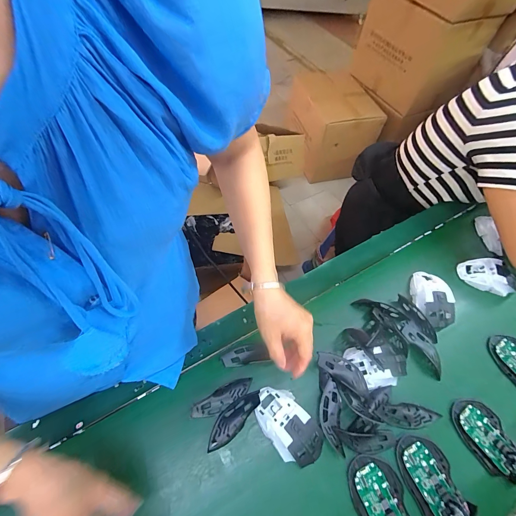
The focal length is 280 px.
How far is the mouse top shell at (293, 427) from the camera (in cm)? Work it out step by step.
Edges: (261, 388), (314, 461)
Real size: about 13.6 cm
Apparent size = sqrt((314 - 261)^2 + (461 - 388)^2) = 90 px
Distance = focal length * real size / apparent size = 280 * 13.6 / 90 = 42.3 cm
